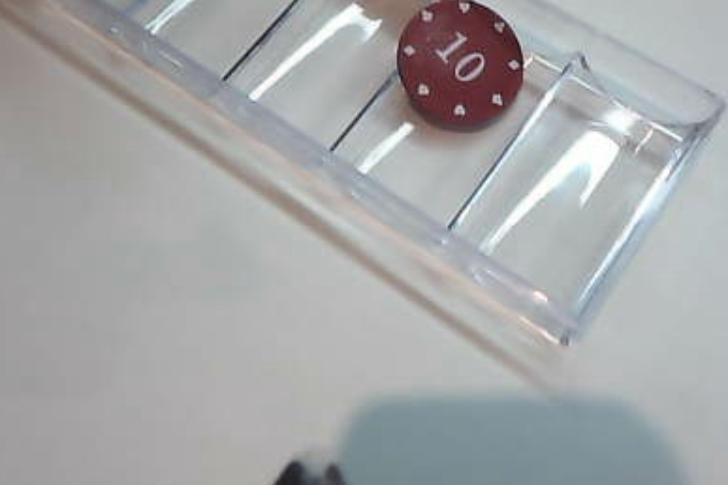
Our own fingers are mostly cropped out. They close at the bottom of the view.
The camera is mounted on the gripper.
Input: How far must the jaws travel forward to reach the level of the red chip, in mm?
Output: 166 mm
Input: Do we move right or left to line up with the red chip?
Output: Right
